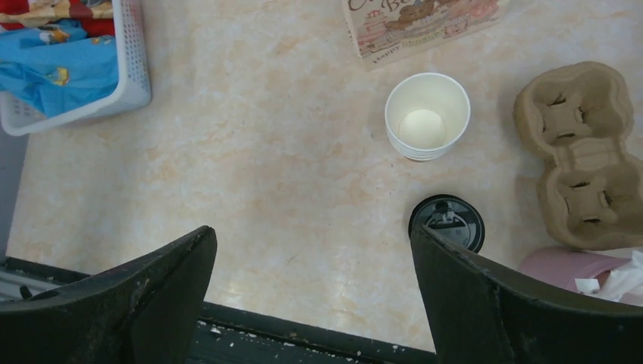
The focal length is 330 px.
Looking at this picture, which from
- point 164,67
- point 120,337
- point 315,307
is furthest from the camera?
point 164,67

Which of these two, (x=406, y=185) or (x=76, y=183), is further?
(x=76, y=183)

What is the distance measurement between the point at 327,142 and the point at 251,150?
13.3 cm

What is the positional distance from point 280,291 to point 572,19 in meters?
0.59

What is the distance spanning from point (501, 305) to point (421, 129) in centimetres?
41.0

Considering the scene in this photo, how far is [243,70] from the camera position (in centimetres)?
58.1

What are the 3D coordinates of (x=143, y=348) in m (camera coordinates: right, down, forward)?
(-0.047, 0.043, 0.086)

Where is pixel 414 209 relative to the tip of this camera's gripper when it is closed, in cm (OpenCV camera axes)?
(13.2, 1.5, 30.6)

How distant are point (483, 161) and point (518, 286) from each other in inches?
17.09

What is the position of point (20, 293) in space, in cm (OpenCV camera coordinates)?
(-60.4, 21.8, 64.9)

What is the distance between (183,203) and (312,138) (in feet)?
0.86

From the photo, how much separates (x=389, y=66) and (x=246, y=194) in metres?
0.31

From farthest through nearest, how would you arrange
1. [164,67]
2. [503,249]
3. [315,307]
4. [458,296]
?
[164,67] > [315,307] > [503,249] > [458,296]

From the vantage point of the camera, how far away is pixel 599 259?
1.018 feet

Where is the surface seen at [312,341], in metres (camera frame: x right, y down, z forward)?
(-0.014, 0.242, 0.503)

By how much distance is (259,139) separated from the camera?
1.832 feet

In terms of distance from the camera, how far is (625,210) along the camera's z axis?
0.37 m

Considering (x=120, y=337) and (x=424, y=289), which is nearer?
(x=120, y=337)

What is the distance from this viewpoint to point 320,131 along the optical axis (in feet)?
1.75

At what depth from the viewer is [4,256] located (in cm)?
68.2

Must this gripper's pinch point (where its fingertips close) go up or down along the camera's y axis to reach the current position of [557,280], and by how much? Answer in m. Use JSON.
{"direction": "down", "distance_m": 0.078}

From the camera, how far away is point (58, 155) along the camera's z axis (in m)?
0.67

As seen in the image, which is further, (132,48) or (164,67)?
(164,67)

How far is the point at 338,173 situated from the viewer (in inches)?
20.42

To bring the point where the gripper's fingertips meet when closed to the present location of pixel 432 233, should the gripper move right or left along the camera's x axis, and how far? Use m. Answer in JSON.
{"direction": "right", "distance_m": 0.047}

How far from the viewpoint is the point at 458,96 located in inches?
14.26

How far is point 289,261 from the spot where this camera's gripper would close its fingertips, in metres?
0.39
